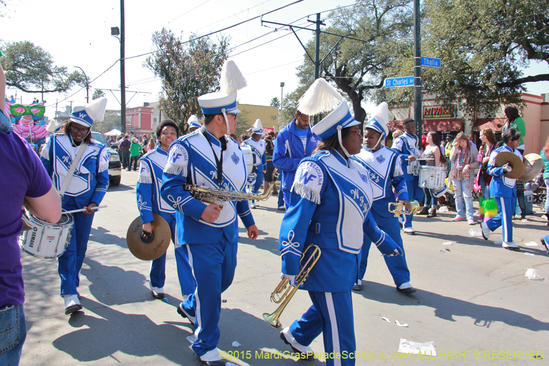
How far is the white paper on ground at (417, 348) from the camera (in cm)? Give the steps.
Endpoints: (399, 345), (435, 349)
Real span ≈ 32.8 cm
Apparent span = √((435 - 399)² + (349 - 345)²) = 36 px
Focal length ≈ 390 px
Distance = focal length · real span / apparent span = 390 · 32.8 / 36 = 355.3 cm
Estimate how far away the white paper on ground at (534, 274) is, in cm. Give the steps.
Endpoints: (524, 274), (543, 278)
Real span ≈ 26.7 cm
Apparent span = √((543 - 524)² + (278 - 274)²) = 19 px
Distance = focal length · real span / apparent span = 390 · 26.7 / 19 = 548.1 cm
